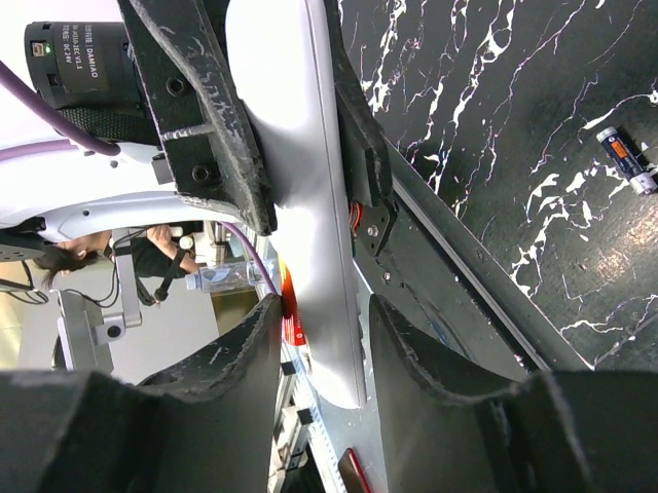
Prompt: Test item: indicate whether the battery is located left or right of the gripper.
Response: Right.

Prompt: Tell me whether the jaws would still fall short of the battery once pushed 10 cm along their axis.
Response: No.

